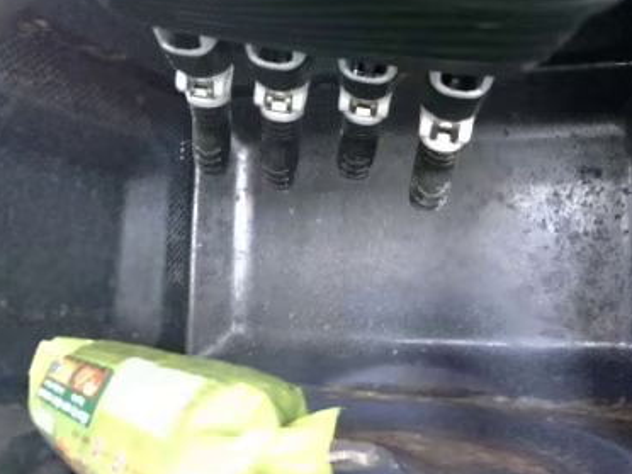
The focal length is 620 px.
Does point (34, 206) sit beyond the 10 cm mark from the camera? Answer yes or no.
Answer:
yes
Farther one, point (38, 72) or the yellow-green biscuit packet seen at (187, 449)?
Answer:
point (38, 72)
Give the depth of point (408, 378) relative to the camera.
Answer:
34.8 cm
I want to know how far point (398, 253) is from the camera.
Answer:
37.3 cm
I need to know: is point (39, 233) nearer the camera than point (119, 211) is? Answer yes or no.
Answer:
yes
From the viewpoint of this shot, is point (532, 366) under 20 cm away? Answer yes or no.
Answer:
no
